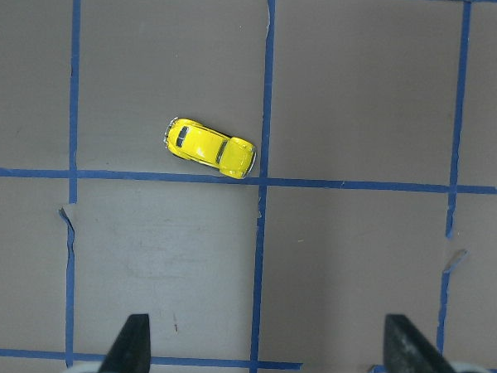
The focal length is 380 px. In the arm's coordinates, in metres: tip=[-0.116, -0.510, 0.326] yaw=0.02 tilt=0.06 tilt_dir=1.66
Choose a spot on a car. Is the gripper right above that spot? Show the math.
Car: pixel (192, 142)
Going straight down, the gripper lands at: (245, 217)
Offset right in the picture: about -0.062 m
Offset up in the picture: about 0.094 m
Picture right, in the arm's axes = (cos(yaw), sin(yaw)) = (cos(0.02), sin(0.02)) = (1.000, 0.020)
Picture up, in the arm's axes = (-sin(yaw), cos(yaw)) = (-0.020, 1.000)
Move = offset right * picture right + offset up * picture up = -0.062 * (1.000, 0.020) + 0.094 * (-0.020, 1.000) = (-0.064, 0.093) m
New position = tip + move = (-0.116, -0.510) + (-0.064, 0.093) = (-0.180, -0.417) m
Length of the move = sqrt((-0.064)^2 + 0.093^2) = 0.113 m
Lined up (within 0.02 m)? 0.113 >= 0.02, so no
